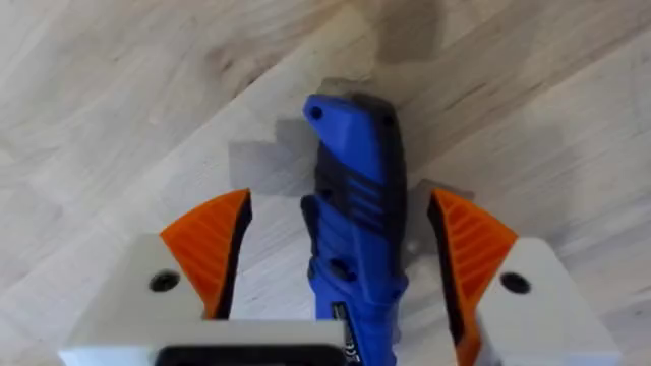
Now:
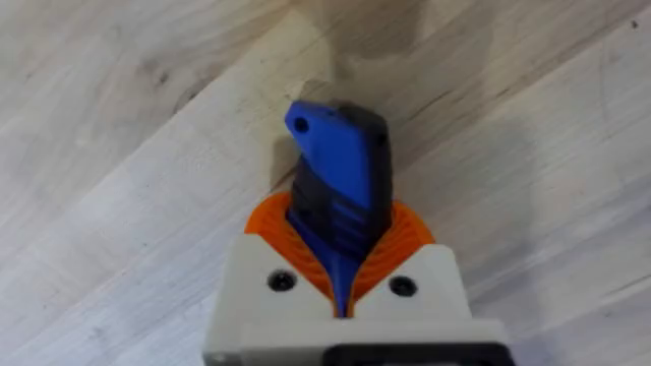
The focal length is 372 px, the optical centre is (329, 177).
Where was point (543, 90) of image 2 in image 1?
[576, 86]
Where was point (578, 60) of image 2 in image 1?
[611, 57]
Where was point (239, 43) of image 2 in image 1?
[296, 35]
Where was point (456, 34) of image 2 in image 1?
[493, 30]
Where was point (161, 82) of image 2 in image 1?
[225, 68]
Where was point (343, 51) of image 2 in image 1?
[388, 44]
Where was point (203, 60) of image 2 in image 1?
[264, 50]
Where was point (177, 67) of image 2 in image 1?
[241, 55]
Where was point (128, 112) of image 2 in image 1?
[195, 94]
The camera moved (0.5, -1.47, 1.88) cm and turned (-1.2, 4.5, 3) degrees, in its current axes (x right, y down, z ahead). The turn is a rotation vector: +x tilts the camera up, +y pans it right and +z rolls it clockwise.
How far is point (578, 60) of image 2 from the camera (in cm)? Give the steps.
Match in image 1: (611, 57)
Lens distortion: small
Corrected for the turn = (611, 57) rotated by (1.2, -4.5, -3) degrees = (563, 42)
Parallax in y = 42 - 60 = -18 px
Pixels from centre = 42 - 177 = -135 px
Depth = (focal length * move down - pixels from centre * move ahead) / parallax = (372 * (-1.47) - (-135) * 1.88) / (-18) = (-546.84 - (-253.8)) / (-18) = -293.04 / (-18) = 16.3 cm
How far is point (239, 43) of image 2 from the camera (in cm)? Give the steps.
Match in image 1: (296, 35)
Lens distortion: small
Corrected for the turn = (296, 35) rotated by (1.2, -4.5, -3) degrees = (258, 27)
Parallax in x = 258 - 239 = 19 px
Pixels from centre = 258 - 329 = -71 px
Depth = (focal length * move right - pixels from centre * move ahead) / parallax = (372 * 0.5 - (-71) * 1.88) / 19 = (186 - (-133.48)) / 19 = 319.48 / 19 = 16.8 cm
